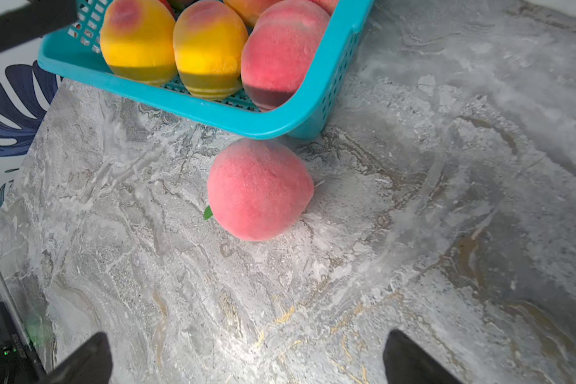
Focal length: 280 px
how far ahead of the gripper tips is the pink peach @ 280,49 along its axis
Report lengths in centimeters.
That'd be 14.8 cm.
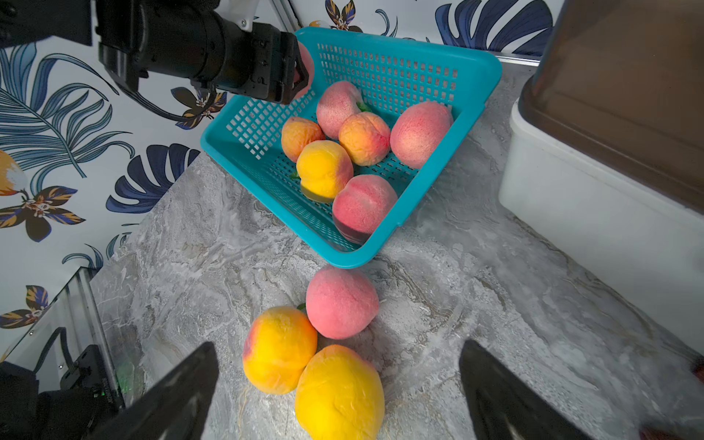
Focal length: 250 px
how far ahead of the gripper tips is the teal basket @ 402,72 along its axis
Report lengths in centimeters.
That'd be 32.4 cm.
